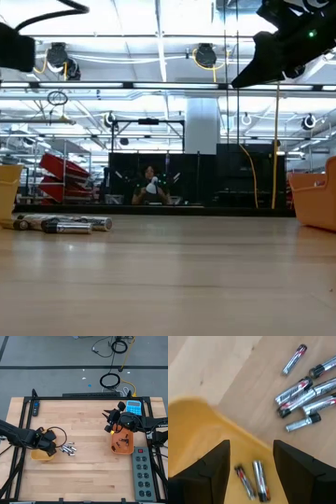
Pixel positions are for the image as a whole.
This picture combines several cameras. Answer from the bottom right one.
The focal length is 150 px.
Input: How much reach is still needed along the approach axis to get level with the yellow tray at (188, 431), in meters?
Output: About 0.076 m
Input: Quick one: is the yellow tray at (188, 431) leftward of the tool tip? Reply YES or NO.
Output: YES
